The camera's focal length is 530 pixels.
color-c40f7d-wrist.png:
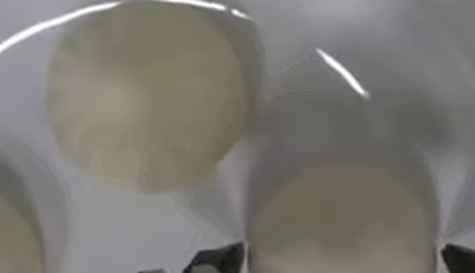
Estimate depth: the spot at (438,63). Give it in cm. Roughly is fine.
23 centimetres
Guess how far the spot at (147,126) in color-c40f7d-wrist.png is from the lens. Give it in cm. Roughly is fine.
23 centimetres
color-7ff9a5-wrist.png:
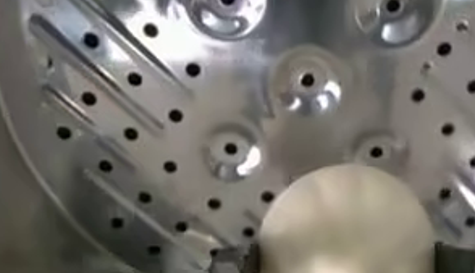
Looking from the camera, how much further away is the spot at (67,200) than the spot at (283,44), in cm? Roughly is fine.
5 centimetres
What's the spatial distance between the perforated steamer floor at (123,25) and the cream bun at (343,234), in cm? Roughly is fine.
13 centimetres
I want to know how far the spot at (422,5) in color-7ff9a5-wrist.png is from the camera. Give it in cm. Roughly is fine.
22 centimetres
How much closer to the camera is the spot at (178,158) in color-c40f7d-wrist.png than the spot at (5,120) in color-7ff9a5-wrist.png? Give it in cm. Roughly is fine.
4 centimetres
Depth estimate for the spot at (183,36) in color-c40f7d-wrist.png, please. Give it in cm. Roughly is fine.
23 centimetres
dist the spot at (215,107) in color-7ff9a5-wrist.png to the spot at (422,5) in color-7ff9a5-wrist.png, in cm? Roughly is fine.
11 centimetres
